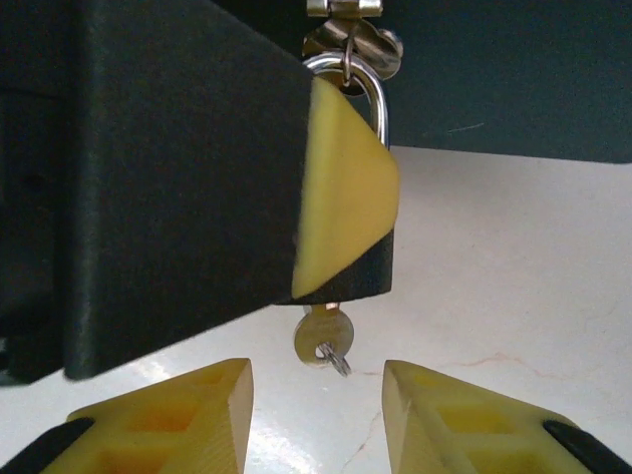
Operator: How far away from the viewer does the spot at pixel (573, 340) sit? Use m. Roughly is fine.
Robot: 0.18 m.
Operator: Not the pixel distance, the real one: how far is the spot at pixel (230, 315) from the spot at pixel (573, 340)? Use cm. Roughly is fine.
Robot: 18 cm.
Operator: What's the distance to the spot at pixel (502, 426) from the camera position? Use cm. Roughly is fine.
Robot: 7 cm.
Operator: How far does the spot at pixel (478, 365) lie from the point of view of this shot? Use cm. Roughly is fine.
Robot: 18 cm.
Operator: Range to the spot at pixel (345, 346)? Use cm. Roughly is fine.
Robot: 10 cm.
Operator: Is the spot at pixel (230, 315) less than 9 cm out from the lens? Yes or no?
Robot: Yes.
